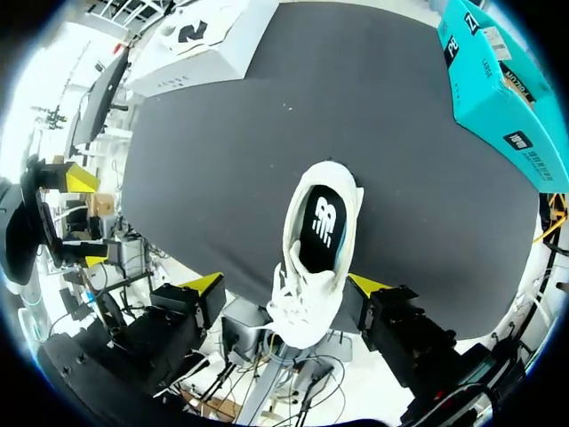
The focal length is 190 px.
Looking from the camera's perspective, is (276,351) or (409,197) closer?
(409,197)

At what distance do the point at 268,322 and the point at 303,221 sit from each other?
972mm

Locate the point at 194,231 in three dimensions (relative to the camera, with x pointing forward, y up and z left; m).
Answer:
(0.347, -0.044, 0.185)

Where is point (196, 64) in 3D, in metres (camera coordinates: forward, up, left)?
(0.241, 0.269, 0.167)

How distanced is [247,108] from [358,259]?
1.034 feet

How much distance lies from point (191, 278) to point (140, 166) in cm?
120.0

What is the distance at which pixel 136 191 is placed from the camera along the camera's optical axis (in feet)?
1.34

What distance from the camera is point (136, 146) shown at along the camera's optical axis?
0.41 meters

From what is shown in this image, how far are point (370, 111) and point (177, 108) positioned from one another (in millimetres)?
416

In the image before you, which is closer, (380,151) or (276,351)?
(380,151)

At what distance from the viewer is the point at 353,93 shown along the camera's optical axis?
249 mm

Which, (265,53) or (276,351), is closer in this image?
(265,53)

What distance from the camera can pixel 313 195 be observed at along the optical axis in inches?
8.80

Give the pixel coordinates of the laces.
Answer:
(291, 305)

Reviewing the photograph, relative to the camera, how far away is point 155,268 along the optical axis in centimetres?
143.9

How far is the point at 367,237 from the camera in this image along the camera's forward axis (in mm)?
261

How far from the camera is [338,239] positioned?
0.707ft

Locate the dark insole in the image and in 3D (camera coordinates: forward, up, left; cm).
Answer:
(322, 223), at (22.6, -1.7, -4.4)

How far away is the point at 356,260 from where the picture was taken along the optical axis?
0.876 ft
